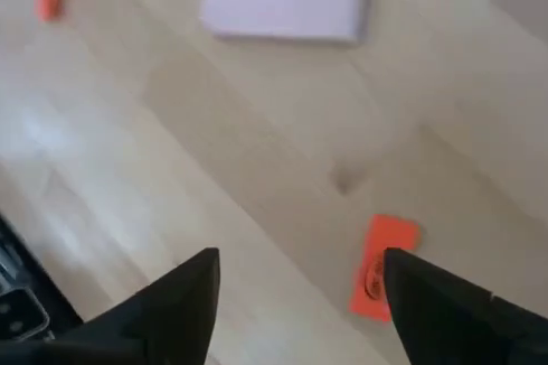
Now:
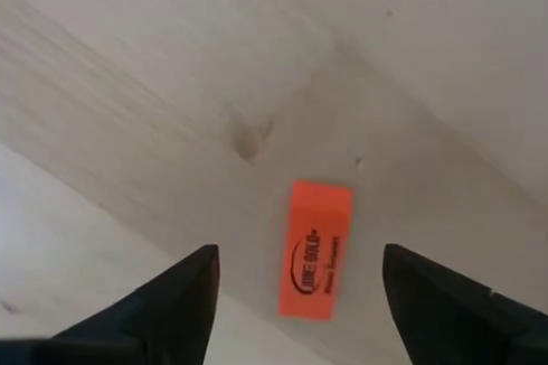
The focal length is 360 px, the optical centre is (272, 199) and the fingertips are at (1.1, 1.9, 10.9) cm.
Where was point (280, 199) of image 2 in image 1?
[363, 226]
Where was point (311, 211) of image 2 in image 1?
[383, 236]
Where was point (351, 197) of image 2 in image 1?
[415, 229]
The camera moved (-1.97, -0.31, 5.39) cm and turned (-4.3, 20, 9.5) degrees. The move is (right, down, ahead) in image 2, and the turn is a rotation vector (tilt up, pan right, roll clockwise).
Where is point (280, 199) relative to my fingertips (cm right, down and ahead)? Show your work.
Same point in image 1: (363, 226)
Lens distortion: small
Corrected for the turn = (363, 226) rotated by (4.3, -20, -9.5) degrees = (237, 194)
Parallax in x = 237 − 280 = -43 px
Pixels from centre = 237 − 272 = -35 px
Depth = (focal length × move right − pixels from centre × move ahead) ÷ parallax = (360 × (-1.97) − (-35) × 5.39) ÷ (-43) = (-709.2 − (-188.65)) ÷ (-43) = -520.55 ÷ (-43) = 12.1 cm
Right of the camera = (x − centre x) × depth ÷ focal length = (280 − 272) × 12.1 ÷ 360 = 0.3 cm
Down from the camera = (y − centre y) × depth ÷ focal length = (199 − 199) × 12.1 ÷ 360 = 0.0 cm
Offset = (right, down, depth) − fingertips = (0.3, 0.0, 12.1) − (1.1, 1.9, 10.9) = (-0.8, -1.9, 1.2) cm
Would the fingertips close on that exact spot? no
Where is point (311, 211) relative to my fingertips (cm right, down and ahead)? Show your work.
Same point in image 1: (383, 236)
Lens distortion: small
Corrected for the turn = (383, 236) rotated by (4.3, -20, -9.5) degrees = (256, 200)
Parallax in x = 256 − 311 = -55 px
Pixels from centre = 256 − 272 = -16 px
Depth = (focal length × move right − pixels from centre × move ahead) ÷ parallax = (360 × (-1.97) − (-16) × 5.39) ÷ (-55) = (-709.2 − (-86.24)) ÷ (-55) = -622.96 ÷ (-55) = 11.3 cm
Right of the camera = (x − centre x) × depth ÷ focal length = (311 − 272) × 11.3 ÷ 360 = 1.2 cm
Down from the camera = (y − centre y) × depth ÷ focal length = (211 − 199) × 11.3 ÷ 360 = 0.4 cm
Offset = (right, down, depth) − fingertips = (1.2, 0.4, 11.3) − (1.1, 1.9, 10.9) = (0.1, -1.5, 0.4) cm
Would the fingertips close on that exact spot? maybe
